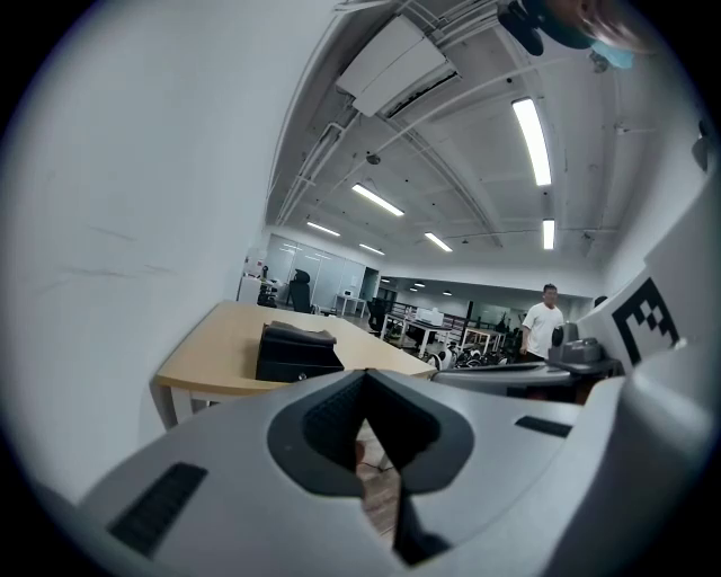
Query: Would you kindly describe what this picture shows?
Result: A wide-angle view past a gripper's jaws shows an indoor workspace with a black object on a wooden table, a man in a white shirt, office furniture and ceiling lights.
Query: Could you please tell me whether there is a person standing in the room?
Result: Yes, there is.
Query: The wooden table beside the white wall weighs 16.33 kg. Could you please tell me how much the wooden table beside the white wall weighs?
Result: 16.33 kg
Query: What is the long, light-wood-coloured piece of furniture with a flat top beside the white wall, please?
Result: A table.
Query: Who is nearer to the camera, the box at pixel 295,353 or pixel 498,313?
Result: the box at pixel 295,353
